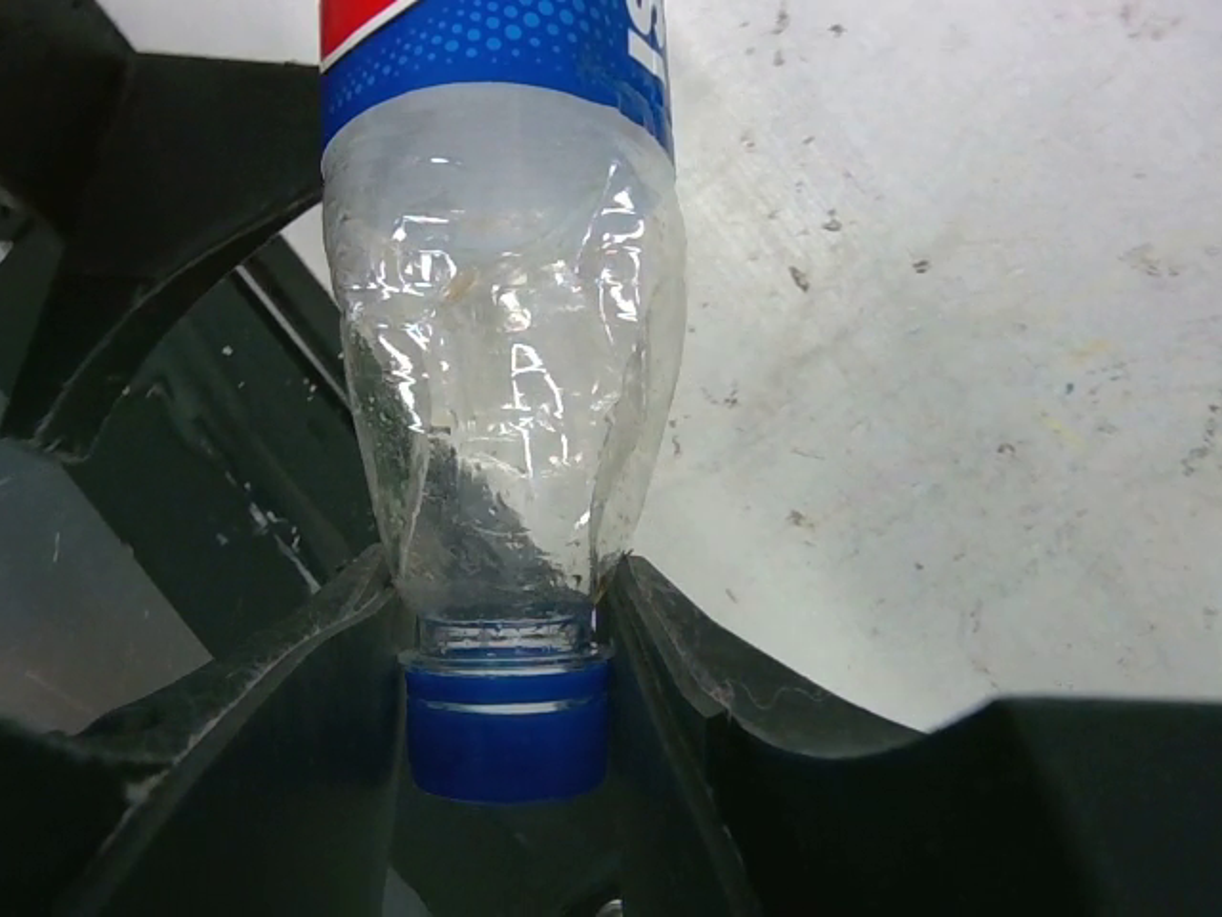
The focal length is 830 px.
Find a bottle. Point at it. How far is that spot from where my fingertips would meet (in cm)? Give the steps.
Where the fingertips would meet: pixel (504, 559), depth ≈ 14.9 cm
Bottle: pixel (501, 205), depth ≈ 10.9 cm
Forward = object depth - fingertip depth = 10.9 - 14.9 = -4.0 cm
Right of the fingertips ≈ 0.0 cm
Down from the fingertips ≈ -5.1 cm
Distance = √(forward² + right² + down²) = √((-4.0)² + 0.0² + (-5.1)²) = 6.5 cm
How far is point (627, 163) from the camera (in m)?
0.114
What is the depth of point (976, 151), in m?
0.304
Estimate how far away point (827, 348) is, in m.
0.326
